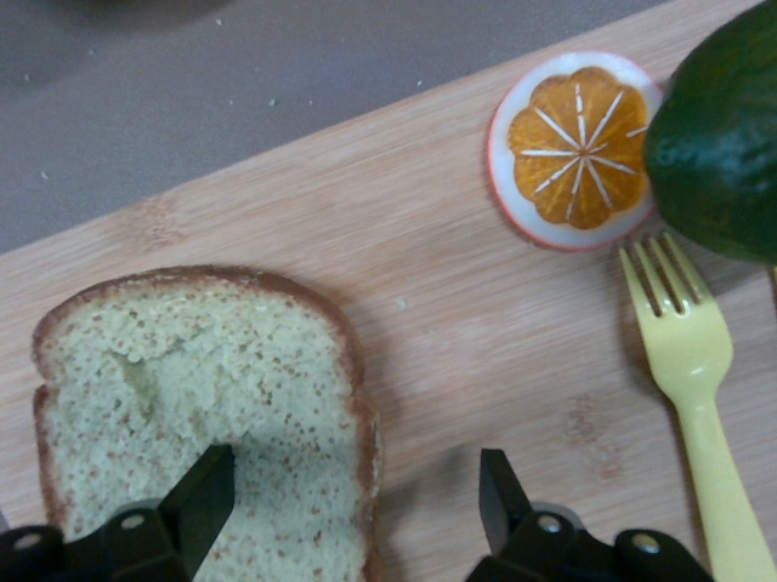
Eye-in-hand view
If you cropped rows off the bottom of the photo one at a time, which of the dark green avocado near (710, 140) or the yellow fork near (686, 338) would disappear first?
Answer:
the yellow fork
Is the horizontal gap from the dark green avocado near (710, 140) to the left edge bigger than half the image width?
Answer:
yes
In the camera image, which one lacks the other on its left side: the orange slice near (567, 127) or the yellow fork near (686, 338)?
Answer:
the orange slice
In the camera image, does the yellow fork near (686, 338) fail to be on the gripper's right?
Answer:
no
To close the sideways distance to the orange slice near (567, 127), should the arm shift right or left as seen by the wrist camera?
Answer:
right
